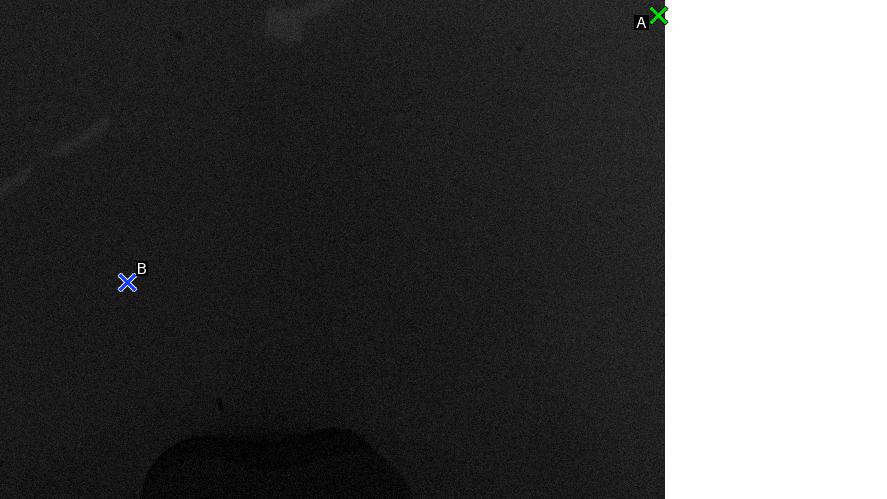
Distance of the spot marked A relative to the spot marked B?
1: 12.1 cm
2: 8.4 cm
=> 2
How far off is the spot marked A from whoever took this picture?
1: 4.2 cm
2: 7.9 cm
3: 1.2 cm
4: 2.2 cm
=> 2
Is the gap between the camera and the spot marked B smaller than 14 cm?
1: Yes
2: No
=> 1
